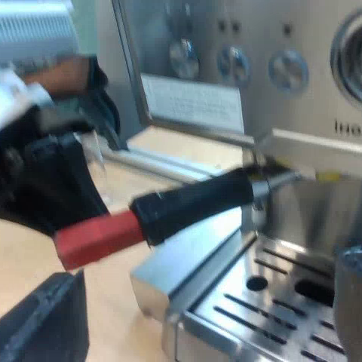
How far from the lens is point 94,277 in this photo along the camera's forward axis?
1.693 ft

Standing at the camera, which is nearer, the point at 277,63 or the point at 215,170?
the point at 277,63

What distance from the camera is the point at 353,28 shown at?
0.183m

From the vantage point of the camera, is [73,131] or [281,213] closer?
[73,131]

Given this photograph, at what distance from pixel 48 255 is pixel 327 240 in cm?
33.2

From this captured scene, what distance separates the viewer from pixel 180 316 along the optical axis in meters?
0.378

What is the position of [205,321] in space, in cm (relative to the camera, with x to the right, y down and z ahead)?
(2.0, 11.3, 36.7)

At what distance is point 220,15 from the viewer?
221mm

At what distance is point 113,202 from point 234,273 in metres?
0.278

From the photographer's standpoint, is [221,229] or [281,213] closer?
[281,213]

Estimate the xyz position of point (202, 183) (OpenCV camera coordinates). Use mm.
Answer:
(14, 2, 296)

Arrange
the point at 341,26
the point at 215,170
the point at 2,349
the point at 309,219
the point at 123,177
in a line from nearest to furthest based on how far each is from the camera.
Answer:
the point at 2,349 < the point at 341,26 < the point at 309,219 < the point at 215,170 < the point at 123,177

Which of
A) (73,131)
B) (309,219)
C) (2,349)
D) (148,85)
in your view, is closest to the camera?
(2,349)

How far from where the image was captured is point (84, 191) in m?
0.289

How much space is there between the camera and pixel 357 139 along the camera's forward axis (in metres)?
0.208

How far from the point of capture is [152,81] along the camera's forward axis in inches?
10.79

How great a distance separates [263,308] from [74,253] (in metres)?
0.178

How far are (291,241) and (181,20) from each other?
253 millimetres

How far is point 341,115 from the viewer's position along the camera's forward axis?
0.206 m

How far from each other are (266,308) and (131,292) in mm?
172

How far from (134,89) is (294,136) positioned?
0.110 metres

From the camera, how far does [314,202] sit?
38.3 cm

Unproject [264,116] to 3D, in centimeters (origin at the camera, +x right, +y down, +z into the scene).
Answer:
(4.3, -3.3, 23.4)
